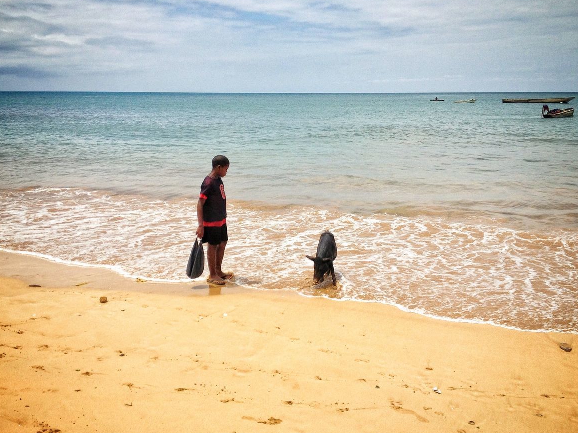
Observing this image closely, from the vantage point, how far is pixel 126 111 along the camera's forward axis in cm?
6869

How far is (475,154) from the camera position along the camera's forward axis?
20595 mm

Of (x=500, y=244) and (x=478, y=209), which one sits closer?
(x=500, y=244)

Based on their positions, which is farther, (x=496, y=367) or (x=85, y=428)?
(x=496, y=367)

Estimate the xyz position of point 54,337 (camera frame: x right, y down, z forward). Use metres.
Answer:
(-2.69, 1.39, 4.43)

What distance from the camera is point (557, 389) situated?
150 inches

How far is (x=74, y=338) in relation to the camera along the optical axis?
175 inches

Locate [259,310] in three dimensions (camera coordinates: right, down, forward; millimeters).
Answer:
(-416, 1324, 5460)

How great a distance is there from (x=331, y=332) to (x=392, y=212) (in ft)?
21.6

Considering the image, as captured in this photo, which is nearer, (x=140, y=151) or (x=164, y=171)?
(x=164, y=171)

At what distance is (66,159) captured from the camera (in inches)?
769

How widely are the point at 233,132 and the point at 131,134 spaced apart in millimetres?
8159

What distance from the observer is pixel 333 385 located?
370 cm

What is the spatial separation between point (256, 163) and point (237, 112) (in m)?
49.1

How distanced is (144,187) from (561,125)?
4086 centimetres

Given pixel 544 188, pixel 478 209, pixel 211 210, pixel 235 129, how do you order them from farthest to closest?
pixel 235 129
pixel 544 188
pixel 478 209
pixel 211 210

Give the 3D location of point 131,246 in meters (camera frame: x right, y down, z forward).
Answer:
(-3.28, 0.63, 8.09)

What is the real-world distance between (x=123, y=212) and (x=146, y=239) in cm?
260

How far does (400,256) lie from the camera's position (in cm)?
767

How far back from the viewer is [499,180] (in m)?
14.5

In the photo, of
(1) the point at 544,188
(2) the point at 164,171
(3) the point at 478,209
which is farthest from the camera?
(2) the point at 164,171

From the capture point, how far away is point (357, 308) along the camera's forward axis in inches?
220

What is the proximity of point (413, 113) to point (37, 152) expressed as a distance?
186ft
